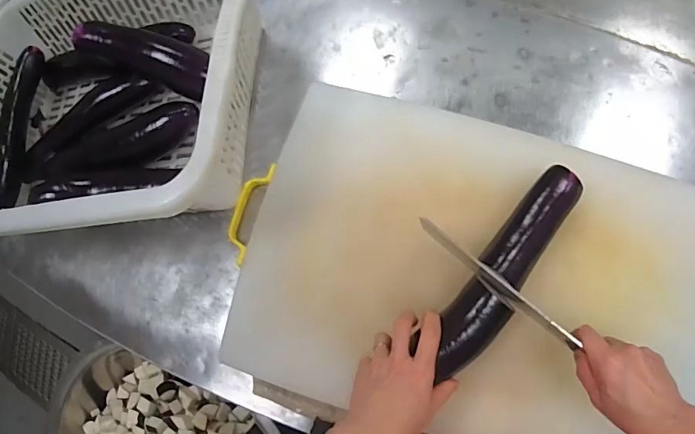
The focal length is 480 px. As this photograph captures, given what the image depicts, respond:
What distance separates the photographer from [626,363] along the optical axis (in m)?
0.320

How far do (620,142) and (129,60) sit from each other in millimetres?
681

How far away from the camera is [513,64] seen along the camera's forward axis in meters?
0.556

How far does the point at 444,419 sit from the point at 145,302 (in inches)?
15.80

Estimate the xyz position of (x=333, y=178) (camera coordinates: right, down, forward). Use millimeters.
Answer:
(-16, -42, 526)

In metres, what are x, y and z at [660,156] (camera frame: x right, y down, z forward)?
(0.379, -0.080, 0.492)

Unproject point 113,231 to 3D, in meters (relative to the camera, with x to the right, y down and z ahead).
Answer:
(-0.344, 0.017, 0.631)

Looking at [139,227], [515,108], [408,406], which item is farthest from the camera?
[139,227]

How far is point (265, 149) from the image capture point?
1.943ft

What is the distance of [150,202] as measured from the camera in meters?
0.418

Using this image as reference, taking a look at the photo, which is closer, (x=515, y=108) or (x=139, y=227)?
(x=515, y=108)

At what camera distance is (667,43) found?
0.528m

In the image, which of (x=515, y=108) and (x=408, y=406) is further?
(x=515, y=108)

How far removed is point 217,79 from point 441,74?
289 mm

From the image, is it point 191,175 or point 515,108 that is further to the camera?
point 515,108

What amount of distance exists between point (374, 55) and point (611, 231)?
36.7 centimetres

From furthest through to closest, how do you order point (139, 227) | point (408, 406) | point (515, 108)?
point (139, 227) > point (515, 108) > point (408, 406)

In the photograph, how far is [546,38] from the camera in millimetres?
558

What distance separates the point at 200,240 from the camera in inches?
22.70

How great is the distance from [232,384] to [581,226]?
44.0cm

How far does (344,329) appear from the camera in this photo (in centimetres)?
49.7

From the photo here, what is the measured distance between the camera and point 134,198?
42.2cm

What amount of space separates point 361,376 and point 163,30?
0.550 metres
